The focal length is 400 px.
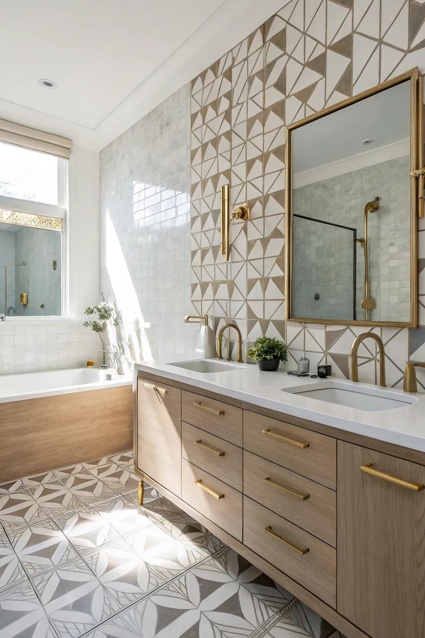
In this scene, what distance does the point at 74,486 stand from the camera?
8.35ft

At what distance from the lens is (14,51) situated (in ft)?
8.62

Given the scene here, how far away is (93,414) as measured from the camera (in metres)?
2.99

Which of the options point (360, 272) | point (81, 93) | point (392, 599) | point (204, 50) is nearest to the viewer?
point (392, 599)

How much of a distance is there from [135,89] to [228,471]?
9.35ft

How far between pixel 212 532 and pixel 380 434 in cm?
101

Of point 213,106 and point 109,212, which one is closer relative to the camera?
point 213,106

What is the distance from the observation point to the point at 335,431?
116cm

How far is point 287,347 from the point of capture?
2.04 metres

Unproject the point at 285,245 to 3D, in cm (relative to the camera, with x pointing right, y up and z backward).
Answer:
(38, 38, -203)

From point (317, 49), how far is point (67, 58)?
5.77 ft

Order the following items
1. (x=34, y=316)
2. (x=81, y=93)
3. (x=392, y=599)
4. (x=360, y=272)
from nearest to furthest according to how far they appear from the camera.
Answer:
(x=392, y=599), (x=360, y=272), (x=81, y=93), (x=34, y=316)

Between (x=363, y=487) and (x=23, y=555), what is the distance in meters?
1.60

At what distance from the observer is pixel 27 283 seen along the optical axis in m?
3.68

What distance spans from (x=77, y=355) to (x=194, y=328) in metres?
1.70

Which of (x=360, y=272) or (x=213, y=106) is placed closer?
(x=360, y=272)

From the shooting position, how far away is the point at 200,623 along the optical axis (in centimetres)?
141

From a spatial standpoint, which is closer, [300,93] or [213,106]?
[300,93]

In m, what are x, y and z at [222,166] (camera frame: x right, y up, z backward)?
(0.06, 0.95, -2.47)

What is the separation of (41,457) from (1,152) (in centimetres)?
263

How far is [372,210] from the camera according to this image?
1.63 metres

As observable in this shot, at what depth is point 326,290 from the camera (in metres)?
1.84

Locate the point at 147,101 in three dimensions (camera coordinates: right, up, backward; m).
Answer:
(-0.51, 1.71, -3.13)
